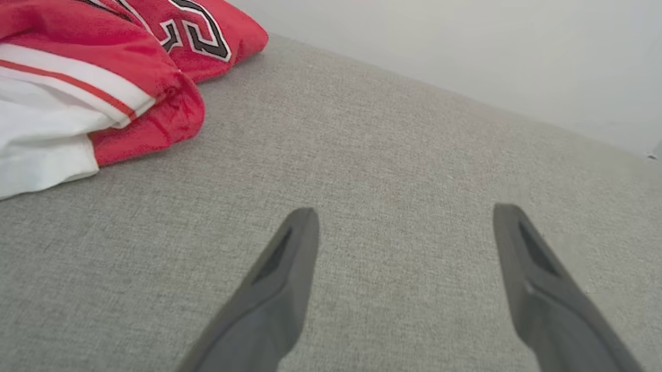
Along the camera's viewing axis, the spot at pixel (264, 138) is 280 mm out.
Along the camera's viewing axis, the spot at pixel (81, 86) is 213 mm out.
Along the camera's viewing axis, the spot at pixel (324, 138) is 293 mm out.
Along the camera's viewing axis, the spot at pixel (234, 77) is 328 mm out.
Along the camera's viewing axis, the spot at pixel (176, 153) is 255 mm out.
